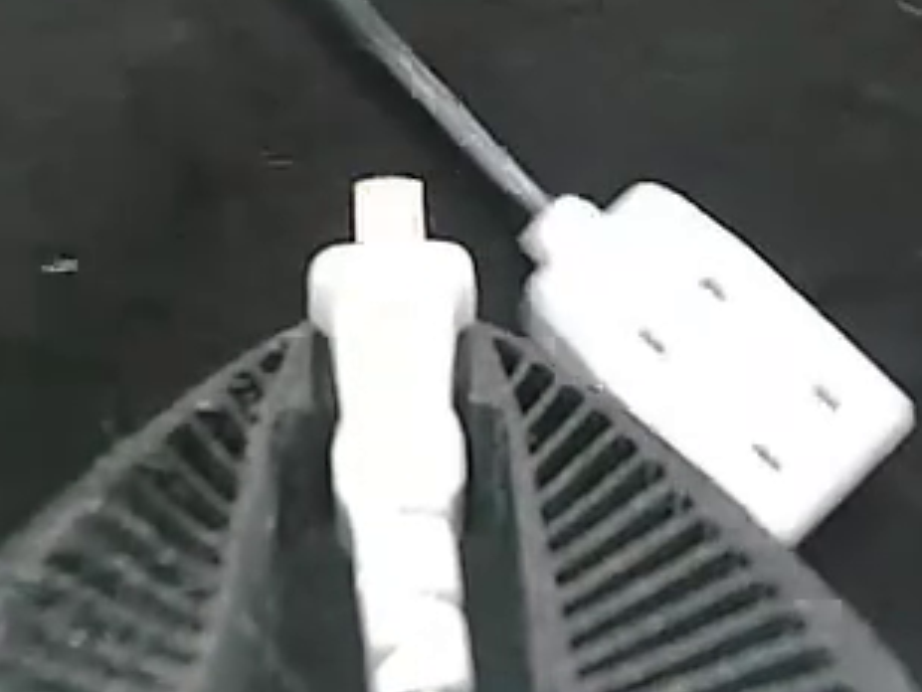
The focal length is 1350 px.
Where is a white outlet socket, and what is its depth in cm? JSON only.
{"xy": [723, 344], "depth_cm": 18.3}
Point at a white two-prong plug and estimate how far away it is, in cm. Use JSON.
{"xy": [392, 407], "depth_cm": 12.3}
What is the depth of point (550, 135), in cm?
21.6
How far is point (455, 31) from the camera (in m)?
0.222
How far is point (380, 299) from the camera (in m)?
0.131
